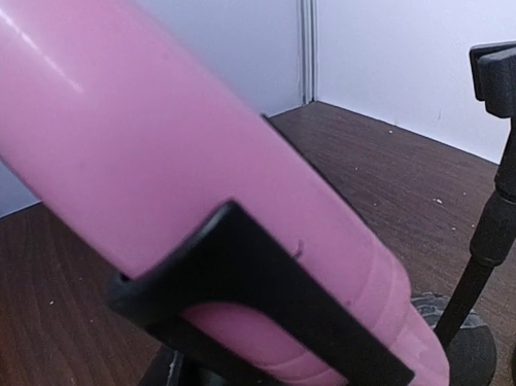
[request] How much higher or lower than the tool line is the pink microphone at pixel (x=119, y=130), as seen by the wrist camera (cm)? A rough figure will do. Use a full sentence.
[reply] To line the gripper up with the pink microphone at pixel (x=119, y=130) in its own frame, it must move 7 cm up.
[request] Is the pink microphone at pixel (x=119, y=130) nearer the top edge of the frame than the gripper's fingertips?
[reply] Yes.
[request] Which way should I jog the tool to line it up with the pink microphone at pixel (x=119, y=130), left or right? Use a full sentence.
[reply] With respect to the fingers, the pink microphone at pixel (x=119, y=130) is located on the left.
